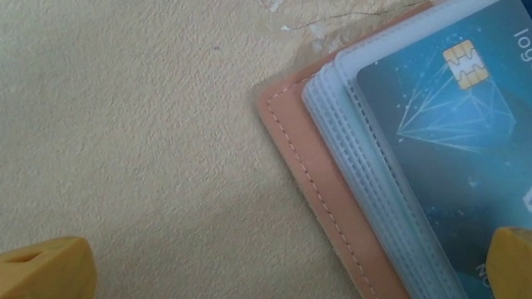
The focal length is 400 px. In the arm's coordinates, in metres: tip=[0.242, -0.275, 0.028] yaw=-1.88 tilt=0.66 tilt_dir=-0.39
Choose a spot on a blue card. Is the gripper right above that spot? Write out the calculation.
Blue card: at (485, 114)
Spot straight below the gripper: (283, 242)
Offset right in the image ≈ 0.049 m
Offset up in the image ≈ 0.033 m
Image right, in the arm's axes = (cos(yaw), sin(yaw)) = (cos(-1.88), sin(-1.88)) = (-0.304, -0.953)
Image up, in the arm's axes = (-sin(yaw), cos(yaw)) = (0.953, -0.304)
Move = offset right · image right + offset up · image up = 0.049 · (-0.304, -0.953) + 0.033 · (0.953, -0.304) = (0.017, -0.057) m
Goal = tip + move = (0.242, -0.275) + (0.017, -0.057) = (0.259, -0.332) m
Length of the move = √(0.017² + (-0.057)²) = 0.059 m
Lined up (within 0.02 m)? 0.059 ≥ 0.02, so no
